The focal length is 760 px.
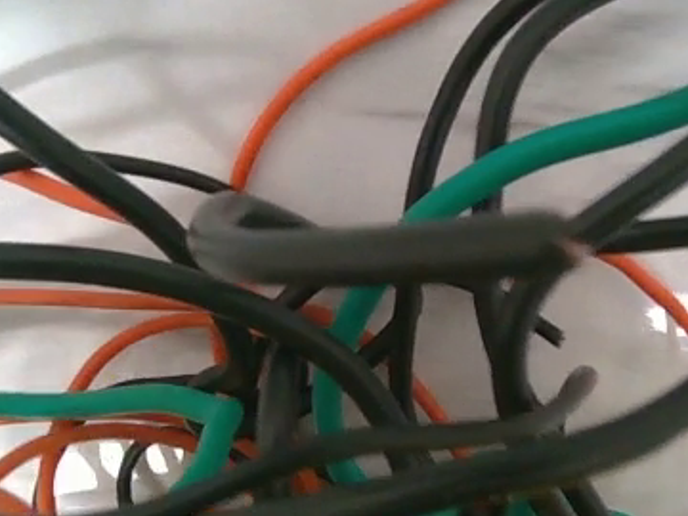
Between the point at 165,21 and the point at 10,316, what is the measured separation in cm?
5.4

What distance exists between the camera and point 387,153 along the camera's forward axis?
0.120 m

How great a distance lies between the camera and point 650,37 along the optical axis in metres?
0.111

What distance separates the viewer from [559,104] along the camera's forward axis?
11.5cm

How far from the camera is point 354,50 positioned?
0.115 meters

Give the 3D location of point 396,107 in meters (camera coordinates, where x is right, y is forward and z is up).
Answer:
(0.008, 0.118, 0.023)

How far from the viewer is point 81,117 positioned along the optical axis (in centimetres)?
12.2

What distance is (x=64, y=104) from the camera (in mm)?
121

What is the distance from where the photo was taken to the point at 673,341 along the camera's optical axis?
12.1 centimetres

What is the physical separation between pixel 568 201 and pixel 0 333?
3.76 inches

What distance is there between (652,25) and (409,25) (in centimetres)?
3.6

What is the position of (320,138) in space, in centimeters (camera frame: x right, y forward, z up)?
(-0.4, 12.0, 1.9)

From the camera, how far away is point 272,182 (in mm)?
123

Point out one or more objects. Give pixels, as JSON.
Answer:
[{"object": "cables", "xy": [398, 398]}]
